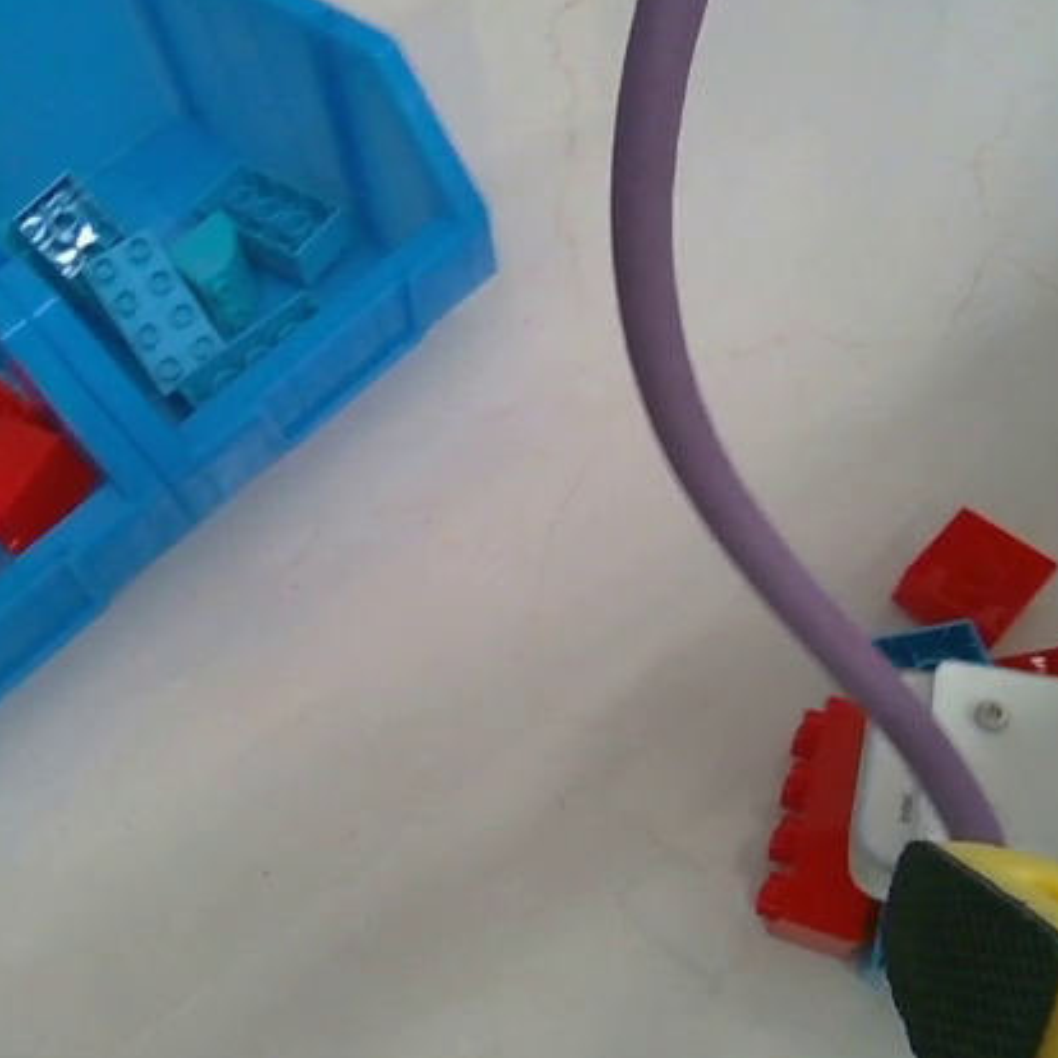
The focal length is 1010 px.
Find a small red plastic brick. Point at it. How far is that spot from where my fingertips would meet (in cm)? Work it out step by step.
Where the fingertips would meet: pixel (419, 896), depth ≈ 9.4 cm
Small red plastic brick: pixel (977, 573), depth ≈ 29.8 cm
Ahead = object depth - fingertip depth = 29.8 - 9.4 = 20.4 cm
Right of the fingertips ≈ 17.0 cm
Down from the fingertips ≈ -2.0 cm
Distance = √(ahead² + right² + down²) = √(20.4² + 17.0² + (-2.0)²) = 26.6 cm
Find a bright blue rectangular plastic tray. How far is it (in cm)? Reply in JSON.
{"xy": [103, 49], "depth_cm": 46.2}
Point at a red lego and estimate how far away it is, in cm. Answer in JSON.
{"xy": [813, 905], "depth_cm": 26.1}
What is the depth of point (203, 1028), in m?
0.297
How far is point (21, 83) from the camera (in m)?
0.446
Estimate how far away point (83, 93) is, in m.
0.468
